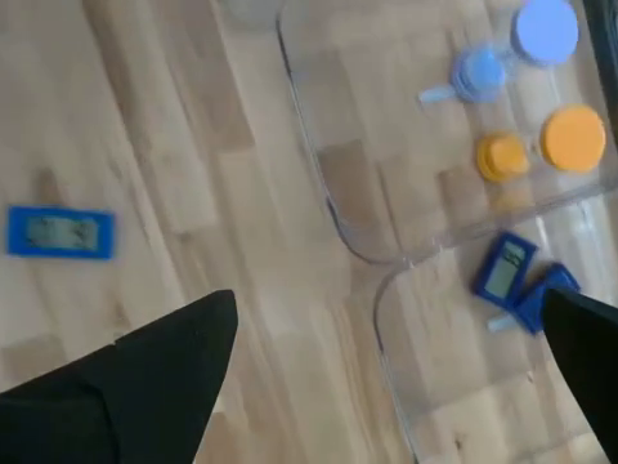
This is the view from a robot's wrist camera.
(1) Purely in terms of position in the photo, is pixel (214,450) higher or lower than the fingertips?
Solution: Pixel (214,450) is lower in the photo.
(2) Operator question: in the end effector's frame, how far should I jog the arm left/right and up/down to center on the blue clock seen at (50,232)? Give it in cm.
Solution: It's 23 centimetres to the left and 5 centimetres down.
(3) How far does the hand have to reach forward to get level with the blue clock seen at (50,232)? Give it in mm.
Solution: 176 millimetres in the pointing direction.
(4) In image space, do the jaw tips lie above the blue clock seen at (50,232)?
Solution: No.
